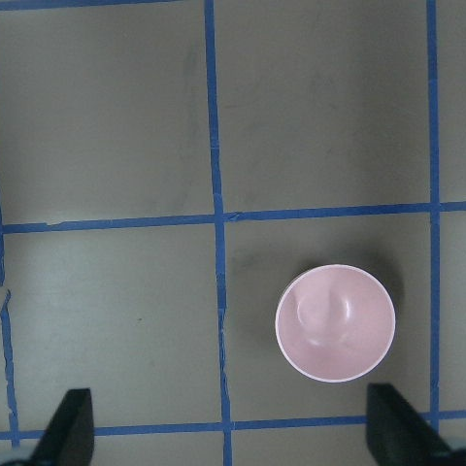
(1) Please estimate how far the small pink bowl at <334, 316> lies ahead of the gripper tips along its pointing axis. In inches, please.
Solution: The remaining forward travel before the fingers are even with the small pink bowl at <334, 316> is 13.3in.
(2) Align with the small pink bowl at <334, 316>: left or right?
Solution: Aligning the TCP with the small pink bowl at <334, 316> requires a shift to the right.
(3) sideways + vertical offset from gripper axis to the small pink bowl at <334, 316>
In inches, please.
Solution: The in-plane displacement from the gripper axis to the small pink bowl at <334, 316> amounts to 5.6in to the right and 2.7in down.
